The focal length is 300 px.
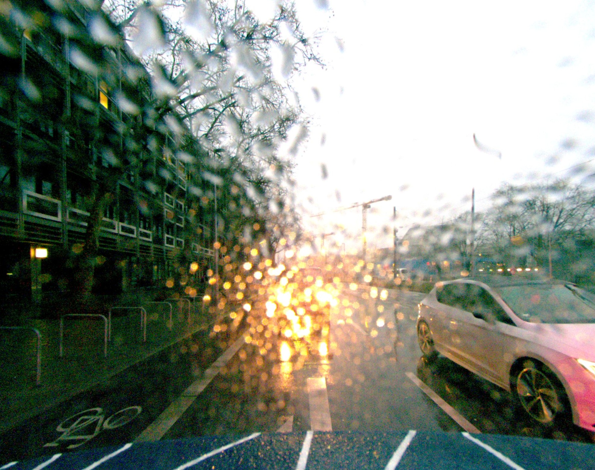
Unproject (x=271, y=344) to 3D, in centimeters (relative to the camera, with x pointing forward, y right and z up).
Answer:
(731, -62, -275)

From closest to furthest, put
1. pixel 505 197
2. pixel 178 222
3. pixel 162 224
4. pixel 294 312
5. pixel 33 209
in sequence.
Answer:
pixel 294 312 < pixel 33 209 < pixel 162 224 < pixel 178 222 < pixel 505 197

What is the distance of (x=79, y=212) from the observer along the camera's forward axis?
18.3 m

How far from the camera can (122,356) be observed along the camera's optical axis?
6.41 m

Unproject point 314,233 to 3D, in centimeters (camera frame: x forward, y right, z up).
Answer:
(6409, 385, 7)

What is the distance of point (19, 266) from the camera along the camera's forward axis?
2038 centimetres

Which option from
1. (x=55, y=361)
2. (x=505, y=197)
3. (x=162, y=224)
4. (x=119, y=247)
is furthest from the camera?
(x=505, y=197)

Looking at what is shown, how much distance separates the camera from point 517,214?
180 feet

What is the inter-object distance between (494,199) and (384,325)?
240ft

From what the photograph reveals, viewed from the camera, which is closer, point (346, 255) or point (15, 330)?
point (15, 330)

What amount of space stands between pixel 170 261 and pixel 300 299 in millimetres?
27242

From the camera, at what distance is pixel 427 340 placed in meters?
5.14

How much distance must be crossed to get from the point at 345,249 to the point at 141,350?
62622 millimetres

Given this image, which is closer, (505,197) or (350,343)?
(350,343)

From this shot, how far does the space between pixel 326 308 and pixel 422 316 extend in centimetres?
473

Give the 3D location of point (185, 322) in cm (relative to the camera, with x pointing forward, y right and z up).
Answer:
(1117, -415, -332)

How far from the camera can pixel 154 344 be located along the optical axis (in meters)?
7.46

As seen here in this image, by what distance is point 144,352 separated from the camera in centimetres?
678

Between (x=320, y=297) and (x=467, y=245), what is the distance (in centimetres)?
6873

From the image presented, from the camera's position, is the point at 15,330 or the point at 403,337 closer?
the point at 403,337

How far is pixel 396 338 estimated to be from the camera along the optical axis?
732cm

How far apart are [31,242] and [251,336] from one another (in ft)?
47.8

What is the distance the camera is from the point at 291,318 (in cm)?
914
